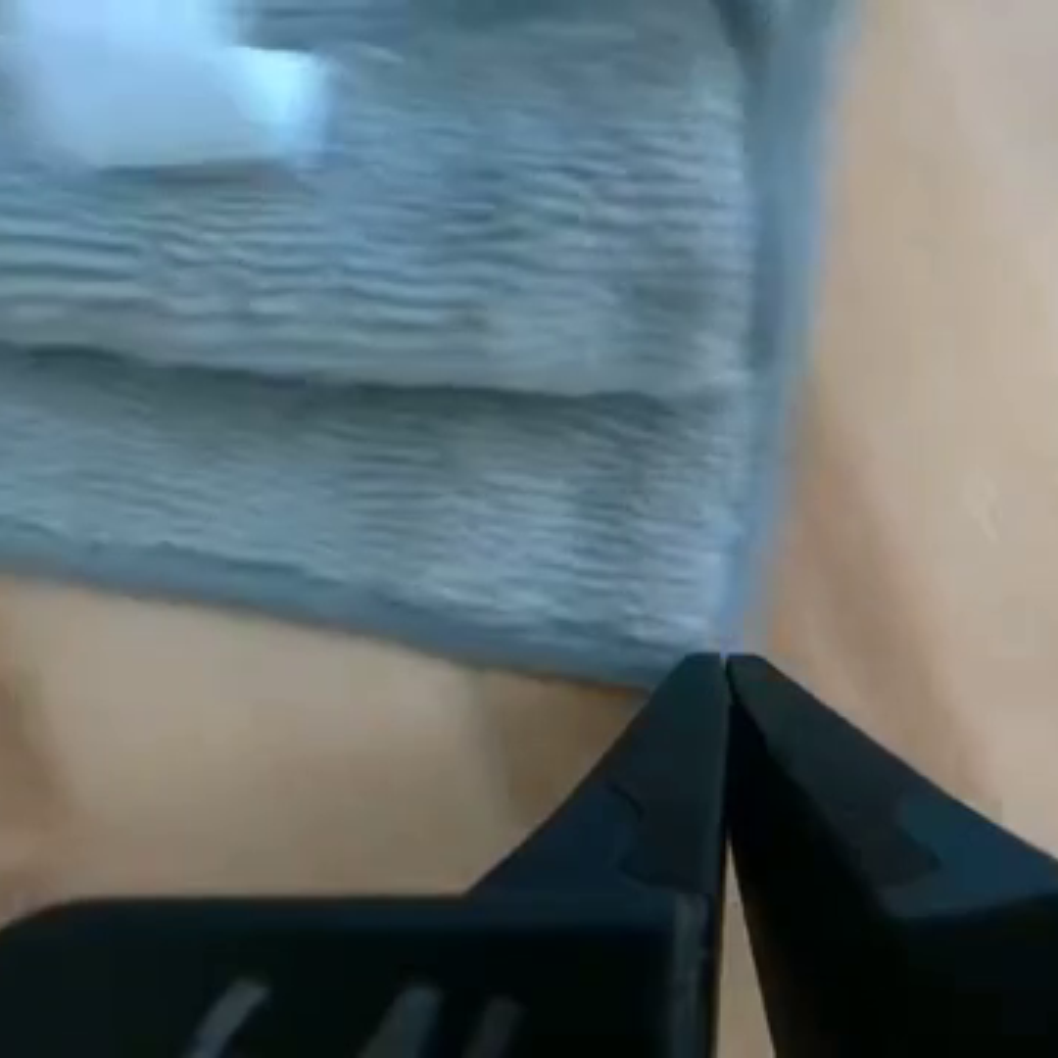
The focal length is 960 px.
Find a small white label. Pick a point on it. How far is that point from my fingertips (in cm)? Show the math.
Where the fingertips would meet: at (724, 696), depth ≈ 10.9 cm
Small white label: at (154, 95), depth ≈ 10.7 cm
Forward = object depth - fingertip depth = 10.7 - 10.9 = -0.2 cm
Right of the fingertips ≈ -6.4 cm
Down from the fingertips ≈ -6.8 cm
Straight-line distance = √(forward² + right² + down²) = √((-0.2)² + (-6.4)² + (-6.8)²) = 9.3 cm
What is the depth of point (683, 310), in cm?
11.4
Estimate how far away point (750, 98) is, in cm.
11.9
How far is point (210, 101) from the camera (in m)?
0.107
